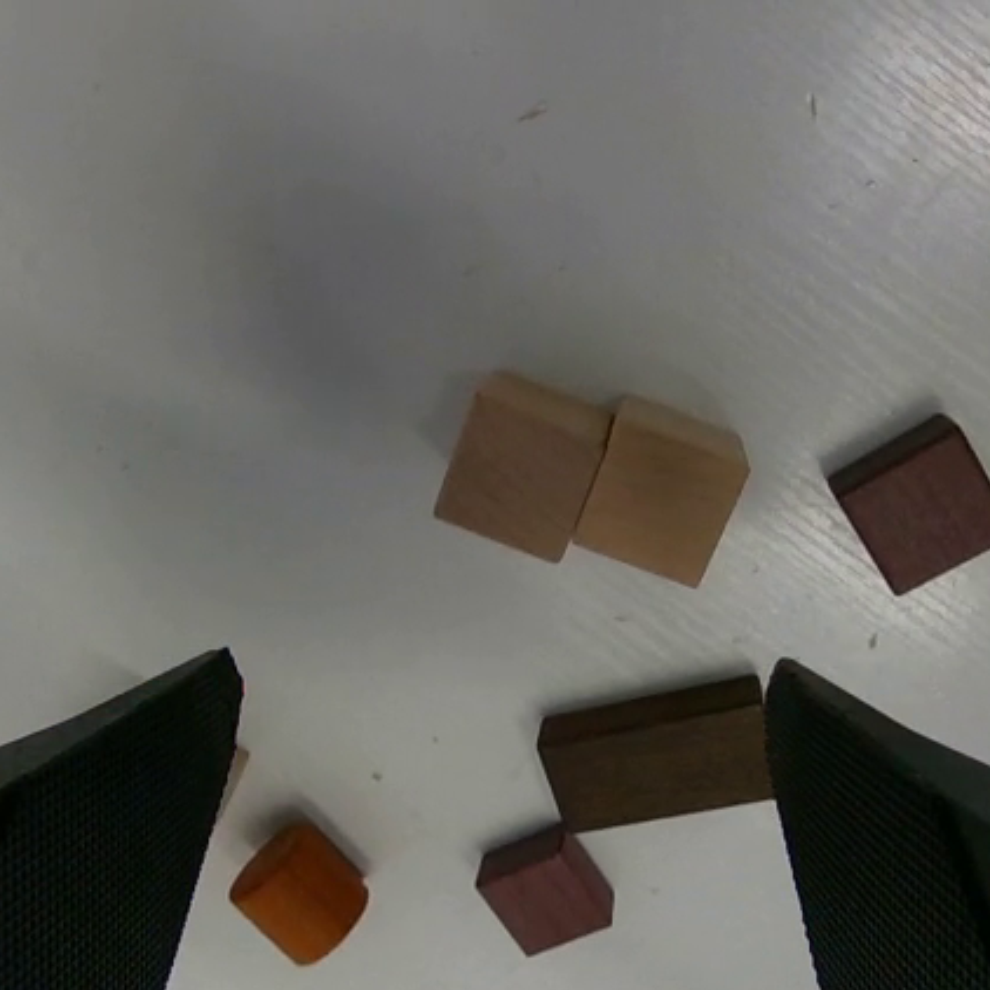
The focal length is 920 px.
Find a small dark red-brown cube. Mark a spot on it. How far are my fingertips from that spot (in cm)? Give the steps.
Where the fingertips would meet: pixel (497, 678), depth ~ 14.9 cm
Small dark red-brown cube: pixel (925, 510), depth ~ 20.5 cm
Forward = object depth - fingertip depth = 20.5 - 14.9 = 5.6 cm
Right of the fingertips ~ 9.4 cm
Down from the fingertips ~ -3.1 cm
Straight-line distance = sqrt(forward**2 + right**2 + down**2) = sqrt(5.6**2 + 9.4**2 + (-3.1)**2) = 11.4 cm
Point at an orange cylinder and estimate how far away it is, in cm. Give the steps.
Pixel: (299, 890)
Opposite edges: (260, 851), (345, 935)
Apparent size = sqrt((345 - 260)**2 + (935 - 851)**2) = 120 px
Actual size ~ 3.5 cm
Distance from the camera = focal length * actual size / apparent size = 920 * 3.5 / 120 = 26.8 cm
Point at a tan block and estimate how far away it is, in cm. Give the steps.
Pixel: (674, 470)
Opposite edges: (637, 566), (691, 419)
Apparent size = sqrt((691 - 637)**2 + (566 - 419)**2) = 157 px
Actual size ~ 3.5 cm
Distance from the camera = focal length * actual size / apparent size = 920 * 3.5 / 157 = 20.5 cm
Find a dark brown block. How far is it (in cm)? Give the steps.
Pixel: (674, 751)
Opposite edges: (646, 697), (667, 814)
Apparent size = sqrt((667 - 646)**2 + (814 - 697)**2) = 119 px
Actual size ~ 3.2 cm
Distance from the camera = focal length * actual size / apparent size = 920 * 3.2 / 119 = 24.7 cm
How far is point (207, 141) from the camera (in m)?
0.205
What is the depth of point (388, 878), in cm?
28.1
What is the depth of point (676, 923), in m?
0.274
